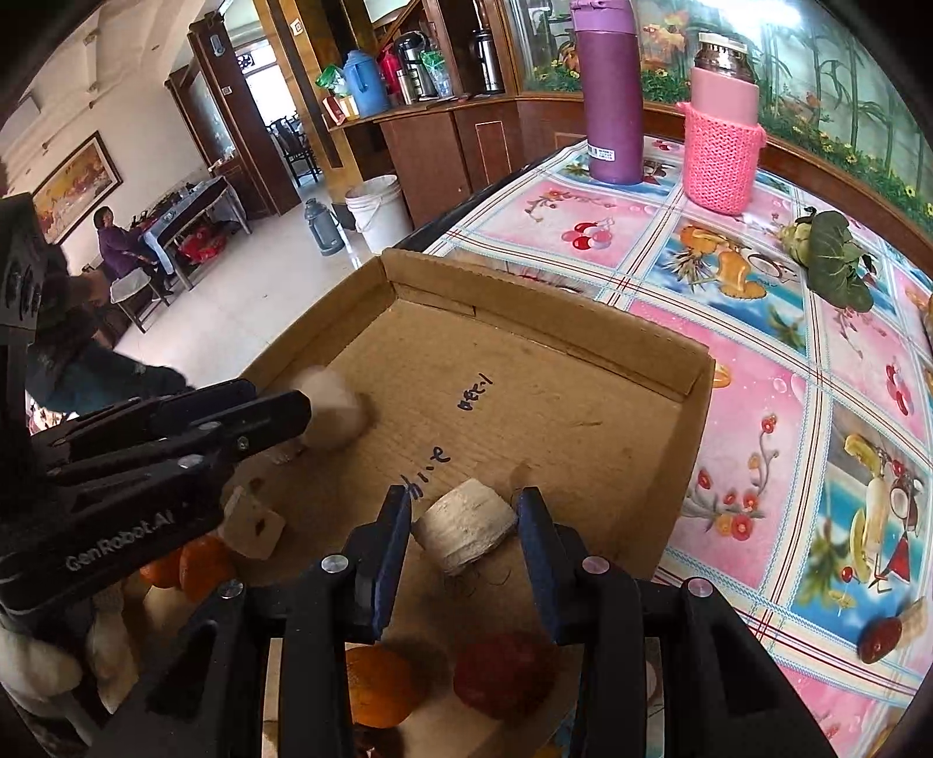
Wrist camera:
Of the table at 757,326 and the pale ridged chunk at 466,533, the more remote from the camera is the table.
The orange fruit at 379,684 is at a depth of 86 millimetres.
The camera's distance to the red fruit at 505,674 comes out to 86 millimetres.
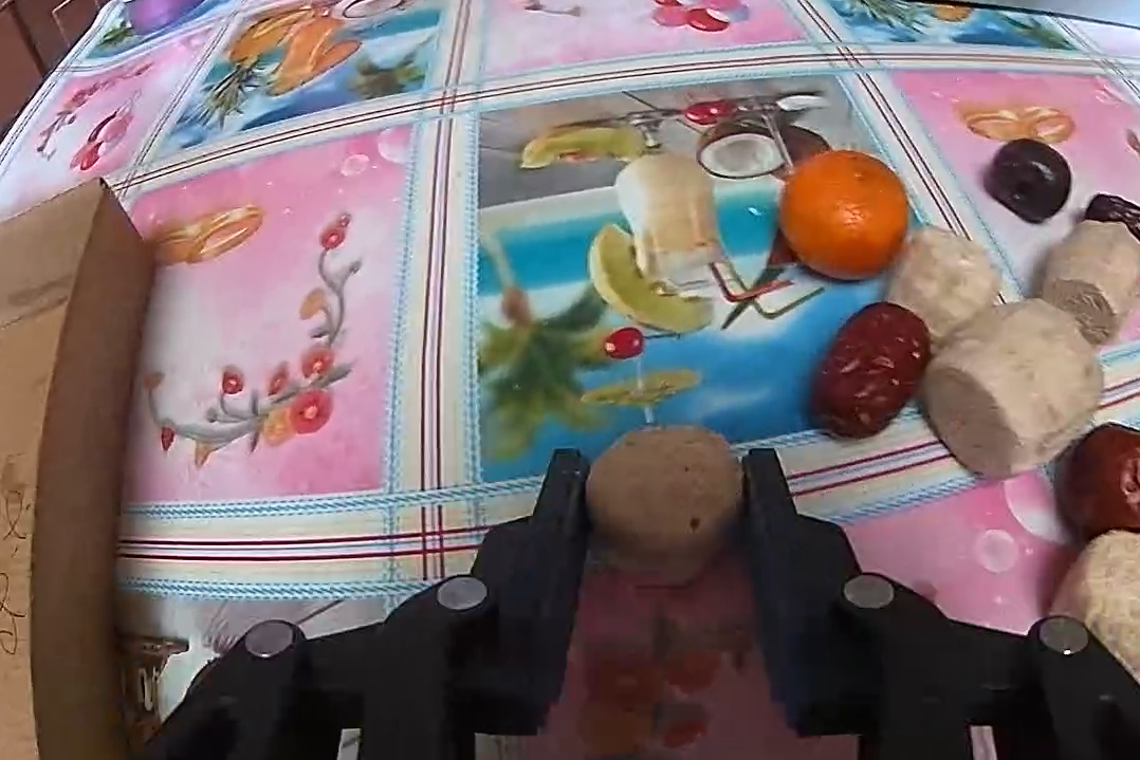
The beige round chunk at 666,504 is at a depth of 106 millimetres.
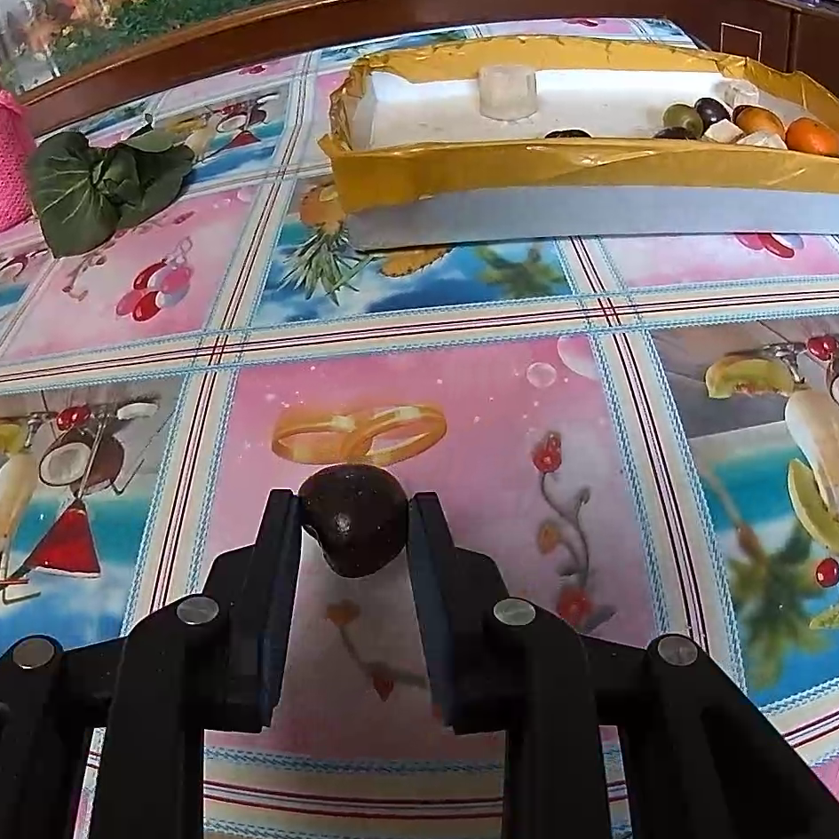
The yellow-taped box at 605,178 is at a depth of 184 millimetres.
